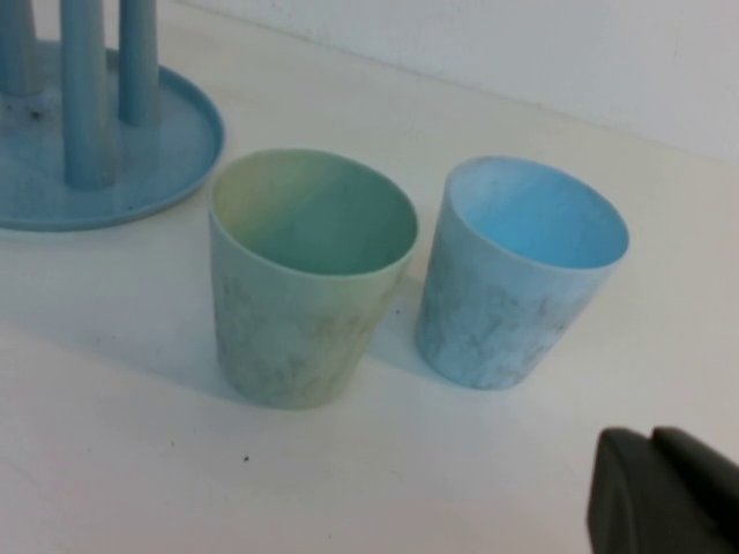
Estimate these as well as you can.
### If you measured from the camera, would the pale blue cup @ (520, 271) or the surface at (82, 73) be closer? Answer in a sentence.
Out of the pale blue cup @ (520, 271) and the surface at (82, 73), closest to the camera is the pale blue cup @ (520, 271).

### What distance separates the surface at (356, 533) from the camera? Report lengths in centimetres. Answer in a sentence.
Measured from the camera, the surface at (356, 533) is 26.1 centimetres away.

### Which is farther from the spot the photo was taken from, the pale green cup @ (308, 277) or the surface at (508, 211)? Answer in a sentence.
Of the two, the pale green cup @ (308, 277) and the surface at (508, 211), the farther is the surface at (508, 211).

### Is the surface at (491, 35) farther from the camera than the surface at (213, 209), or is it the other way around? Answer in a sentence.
As for the surface at (491, 35) and the surface at (213, 209), the farther away is the surface at (491, 35).

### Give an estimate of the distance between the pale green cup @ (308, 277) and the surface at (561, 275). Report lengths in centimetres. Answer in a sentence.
The pale green cup @ (308, 277) and the surface at (561, 275) sit about 9.8 centimetres from each other.

